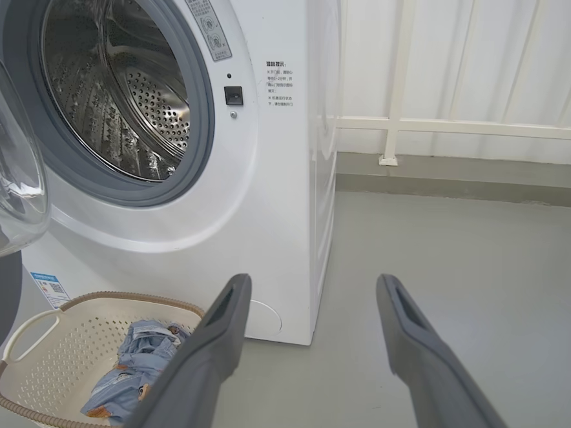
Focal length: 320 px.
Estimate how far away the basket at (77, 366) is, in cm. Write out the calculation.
Real size ≈ 22.1 cm
Opposite edges: (36, 423), (131, 293)
Size in the image = √((131 - 36)² + (423 - 293)²) = 161 px
Distance from the camera = focal length · real size / size in the image = 320 · 22.1 / 161 = 43.9 cm
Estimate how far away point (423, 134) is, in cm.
113.8
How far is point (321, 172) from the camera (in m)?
0.496
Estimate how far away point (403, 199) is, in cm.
107.3
